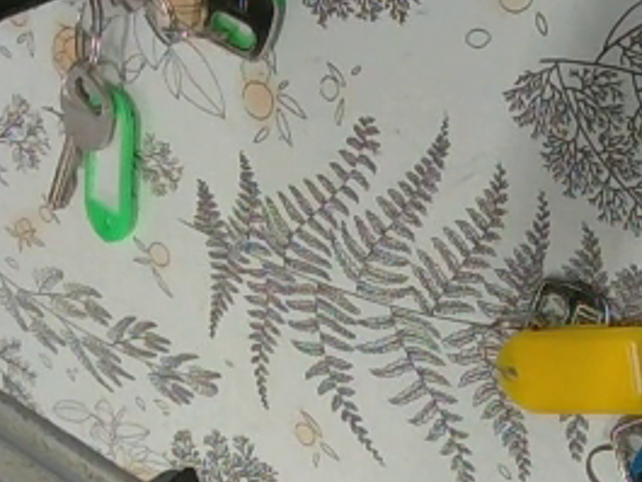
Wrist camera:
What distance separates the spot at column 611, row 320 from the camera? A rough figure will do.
roughly 22 cm
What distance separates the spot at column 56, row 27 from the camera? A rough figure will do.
roughly 31 cm
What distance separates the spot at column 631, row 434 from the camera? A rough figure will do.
roughly 22 cm
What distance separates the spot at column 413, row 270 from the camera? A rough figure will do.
roughly 25 cm
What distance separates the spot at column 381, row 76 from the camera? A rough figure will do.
roughly 24 cm
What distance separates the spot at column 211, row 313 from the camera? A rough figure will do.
roughly 30 cm
